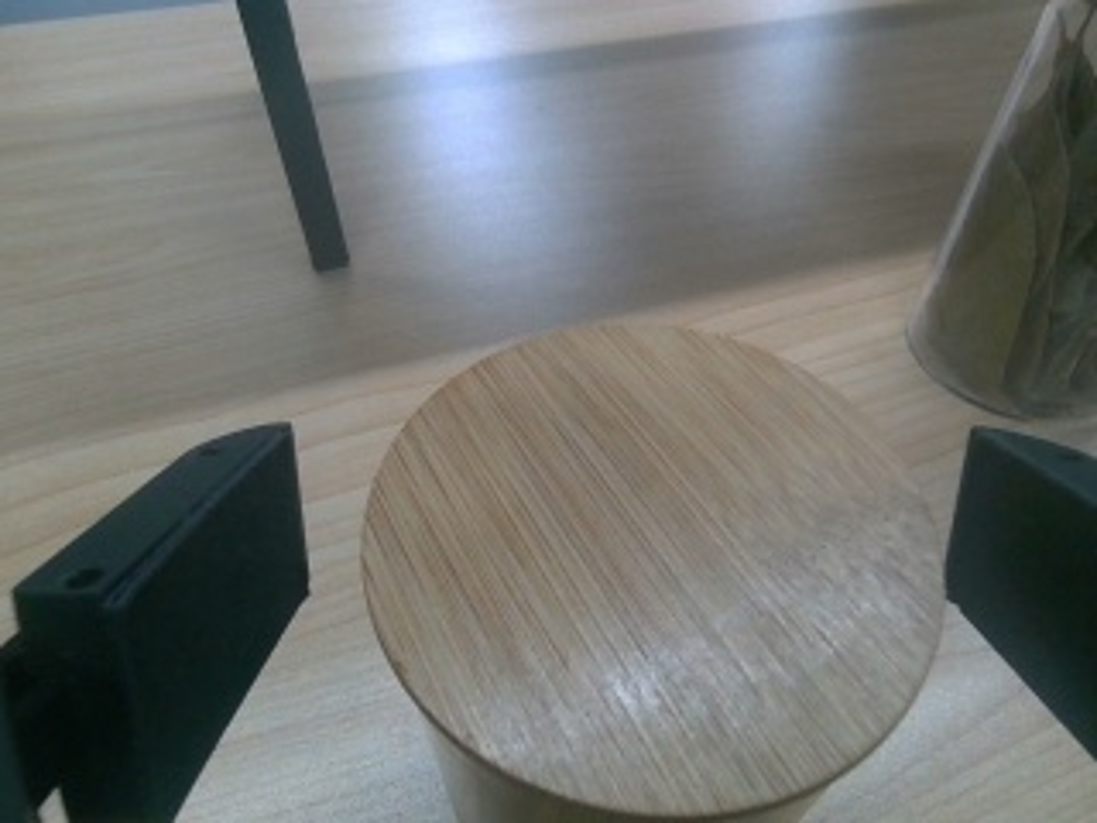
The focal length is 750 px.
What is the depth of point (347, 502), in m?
0.20
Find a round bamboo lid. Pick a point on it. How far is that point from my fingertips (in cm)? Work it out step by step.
Where the fingertips would meet: at (625, 461), depth ≈ 11.4 cm
Round bamboo lid: at (653, 567), depth ≈ 8.5 cm
Forward = object depth − fingertip depth = 8.5 − 11.4 = -2.9 cm
Right of the fingertips ≈ 0.1 cm
Down from the fingertips ≈ 1.0 cm
Distance = √(forward² + right² + down²) = √((-2.9)² + 0.1² + 1.0²) = 3.1 cm
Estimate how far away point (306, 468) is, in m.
0.20
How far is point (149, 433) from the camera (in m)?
0.21
